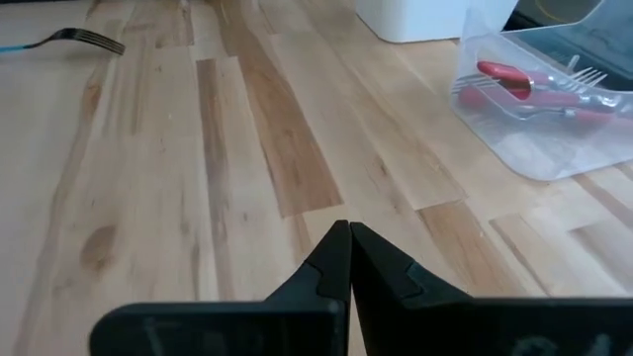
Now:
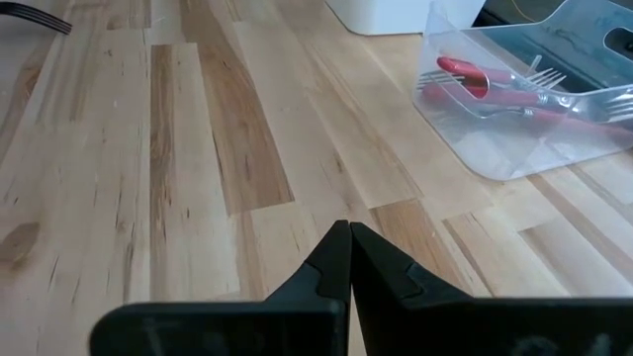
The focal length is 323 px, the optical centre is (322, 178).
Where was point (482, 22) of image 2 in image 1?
[514, 25]
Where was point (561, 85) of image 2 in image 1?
[602, 84]
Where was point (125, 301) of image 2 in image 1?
[196, 297]
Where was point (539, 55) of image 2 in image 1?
[577, 55]
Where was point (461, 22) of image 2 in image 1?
[495, 26]
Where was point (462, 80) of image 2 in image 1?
[501, 83]
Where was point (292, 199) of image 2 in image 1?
[341, 202]
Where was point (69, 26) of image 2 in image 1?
[122, 46]
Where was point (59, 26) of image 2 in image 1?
[114, 47]
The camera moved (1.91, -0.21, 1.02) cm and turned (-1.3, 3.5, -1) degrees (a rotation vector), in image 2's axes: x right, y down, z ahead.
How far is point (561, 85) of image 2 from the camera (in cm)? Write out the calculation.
Match in image 1: (602, 84)
Lens distortion: small
Without the rotation = (602, 84) rotated by (1.3, -3.5, 1) degrees = (572, 85)
Shift in x = 572 - 561 = 11 px
Pixels from centre = 572 - 322 = 250 px
Depth = (focal length * move right - pixels from centre * move ahead) / shift = (323 * 1.91 - 250 * 1.02) / 11 = (616.93 - 255) / 11 = 361.93 / 11 = 32.9 cm
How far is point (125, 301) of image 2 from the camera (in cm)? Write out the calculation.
Match in image 1: (196, 297)
Lens distortion: small
Without the rotation = (196, 297) rotated by (1.3, -3.5, 1) degrees = (172, 289)
Shift in x = 172 - 125 = 47 px
Pixels from centre = 172 - 322 = -150 px
Depth = (focal length * move right - pixels from centre * move ahead) / shift = (323 * 1.91 - (-150) * 1.02) / 47 = (616.93 - (-153)) / 47 = 769.93 / 47 = 16.4 cm
